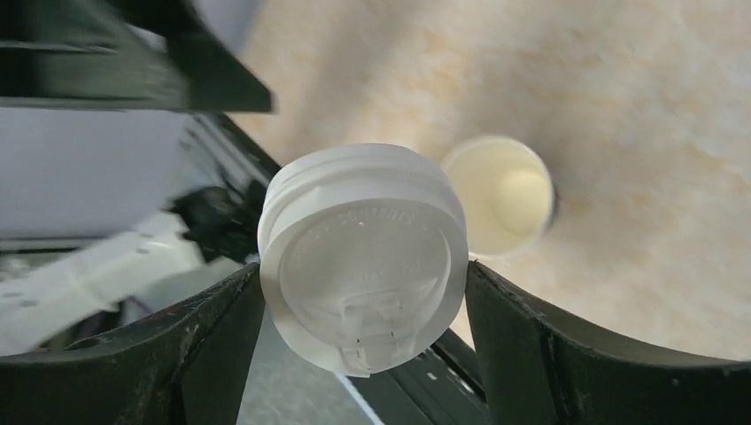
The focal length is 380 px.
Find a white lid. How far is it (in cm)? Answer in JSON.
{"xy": [363, 229], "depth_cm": 12.4}
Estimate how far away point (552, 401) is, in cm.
7.7
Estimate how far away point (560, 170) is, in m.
0.35
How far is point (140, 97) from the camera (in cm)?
16.2
